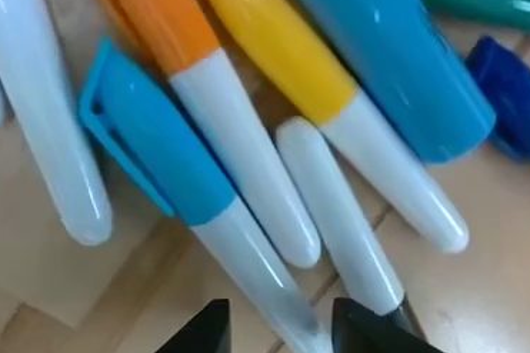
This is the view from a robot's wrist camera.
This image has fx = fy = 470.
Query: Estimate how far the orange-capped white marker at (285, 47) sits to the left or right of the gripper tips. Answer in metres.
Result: 0.003 left
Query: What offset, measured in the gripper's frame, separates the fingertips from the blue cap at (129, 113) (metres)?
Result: 0.032 left, 0.048 up and 0.008 back
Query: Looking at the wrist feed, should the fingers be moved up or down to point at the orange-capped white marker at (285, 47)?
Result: up
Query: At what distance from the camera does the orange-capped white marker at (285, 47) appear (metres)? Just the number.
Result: 0.091
